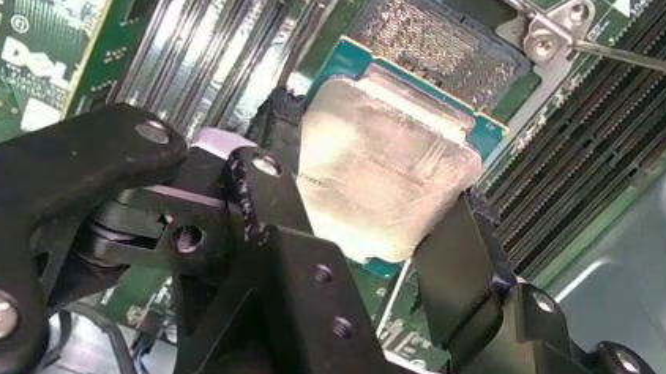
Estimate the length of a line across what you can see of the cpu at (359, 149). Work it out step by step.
Actual size ≈ 4.2 cm
Edge pixels: (303, 115), (448, 205)
Apparent size = √((448 - 303)² + (205 - 115)²) = 171 px
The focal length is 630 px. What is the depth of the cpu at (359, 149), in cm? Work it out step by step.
Distance from the camera = focal length · actual size / apparent size = 630 · 4.2 / 171 = 15.5 cm
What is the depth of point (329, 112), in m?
0.138
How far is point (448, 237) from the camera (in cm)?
14.9
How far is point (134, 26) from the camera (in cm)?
17.0
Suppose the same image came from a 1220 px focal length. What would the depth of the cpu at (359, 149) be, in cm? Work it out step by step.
Distance from the camera = focal length · actual size / apparent size = 1220 · 4.2 / 171 = 30.0 cm
